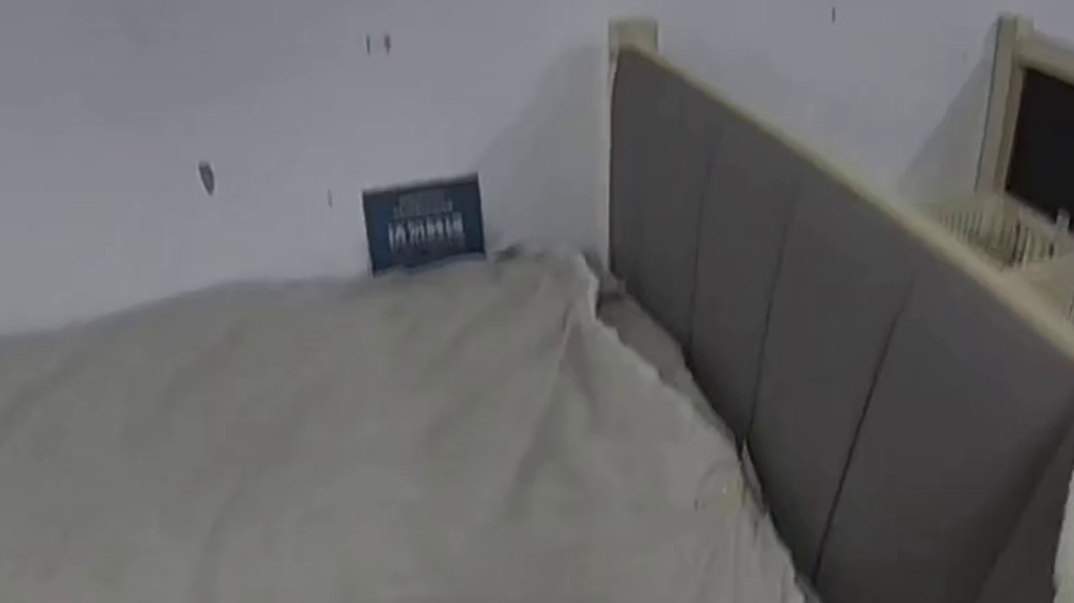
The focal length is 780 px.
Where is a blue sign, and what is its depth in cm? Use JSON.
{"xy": [433, 221], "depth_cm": 117.8}
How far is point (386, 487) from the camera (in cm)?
73.7
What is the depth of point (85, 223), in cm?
107.2
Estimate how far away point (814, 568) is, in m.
0.59
